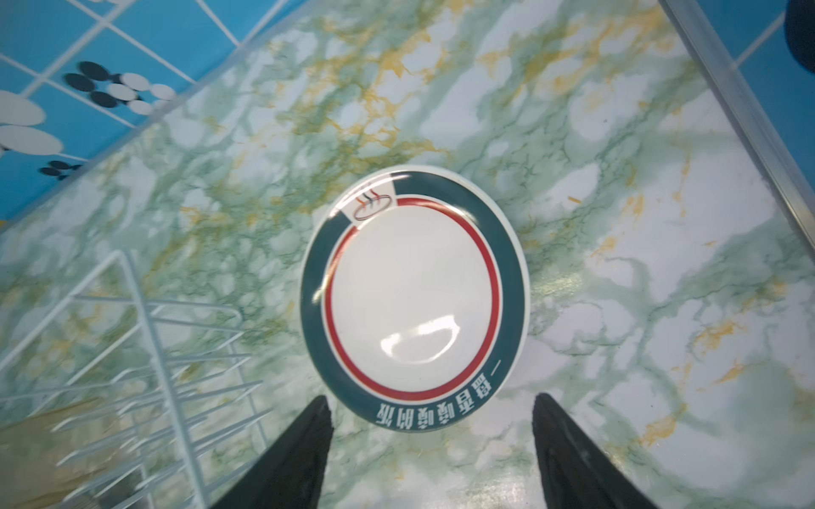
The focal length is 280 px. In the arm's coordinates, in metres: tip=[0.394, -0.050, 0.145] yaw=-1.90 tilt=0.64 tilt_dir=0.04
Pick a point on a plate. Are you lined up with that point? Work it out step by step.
Plate: pixel (414, 287)
Where the gripper would land if it went straight down: (469, 342)
Offset right in the image ≈ -0.045 m
Offset up in the image ≈ 0.037 m
Image right, in the arm's axes = (cos(yaw), sin(yaw)) = (cos(-1.90), sin(-1.90)) = (-0.323, -0.946)
Image up, in the arm's axes = (-sin(yaw), cos(yaw)) = (0.946, -0.323)
Move = offset right × image right + offset up × image up = -0.045 × (-0.323, -0.946) + 0.037 × (0.946, -0.323) = (0.050, 0.031) m
Target = tip + move = (0.394, -0.050) + (0.050, 0.031) = (0.444, -0.019) m
Length of the move = √(0.050² + 0.031²) = 0.059 m
Lined up (within 0.02 m)? 0.059 ≥ 0.02, so no
